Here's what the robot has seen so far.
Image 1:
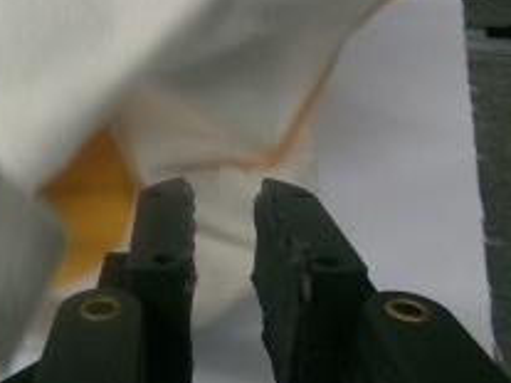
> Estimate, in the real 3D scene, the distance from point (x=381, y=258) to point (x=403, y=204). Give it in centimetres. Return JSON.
{"estimate_cm": 3}
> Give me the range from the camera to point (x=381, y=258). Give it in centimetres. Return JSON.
{"estimate_cm": 22}
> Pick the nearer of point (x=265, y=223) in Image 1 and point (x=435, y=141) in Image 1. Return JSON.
{"estimate": "point (x=265, y=223) in Image 1"}
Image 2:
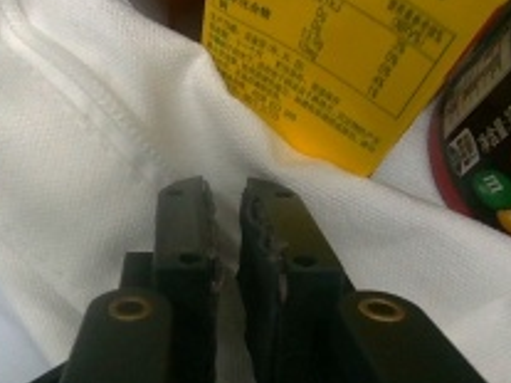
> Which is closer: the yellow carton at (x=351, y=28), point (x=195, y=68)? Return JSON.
{"estimate": "yellow carton at (x=351, y=28)"}
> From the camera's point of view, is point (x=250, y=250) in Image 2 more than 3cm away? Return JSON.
{"estimate": true}
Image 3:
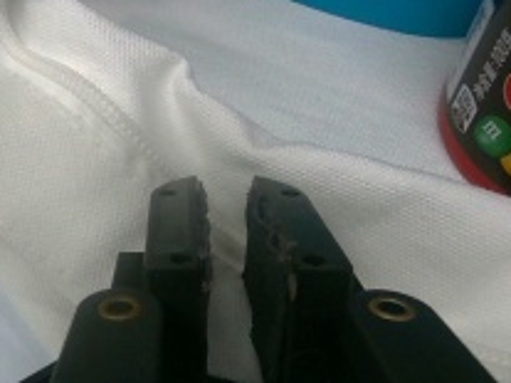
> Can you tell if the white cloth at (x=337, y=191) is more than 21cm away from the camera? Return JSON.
{"estimate": false}
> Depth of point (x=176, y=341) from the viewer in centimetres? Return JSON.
{"estimate_cm": 7}
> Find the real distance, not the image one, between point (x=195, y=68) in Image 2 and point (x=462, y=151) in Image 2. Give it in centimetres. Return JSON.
{"estimate_cm": 6}
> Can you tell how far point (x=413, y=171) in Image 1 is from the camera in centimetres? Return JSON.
{"estimate_cm": 24}
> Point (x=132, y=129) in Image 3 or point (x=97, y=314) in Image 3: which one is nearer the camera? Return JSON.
{"estimate": "point (x=97, y=314) in Image 3"}
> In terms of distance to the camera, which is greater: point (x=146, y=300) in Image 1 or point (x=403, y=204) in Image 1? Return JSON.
{"estimate": "point (x=403, y=204) in Image 1"}
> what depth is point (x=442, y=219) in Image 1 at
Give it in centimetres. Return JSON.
{"estimate_cm": 23}
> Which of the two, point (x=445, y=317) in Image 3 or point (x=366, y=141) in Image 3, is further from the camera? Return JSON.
{"estimate": "point (x=366, y=141) in Image 3"}
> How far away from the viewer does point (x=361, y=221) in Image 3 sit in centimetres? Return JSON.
{"estimate_cm": 10}
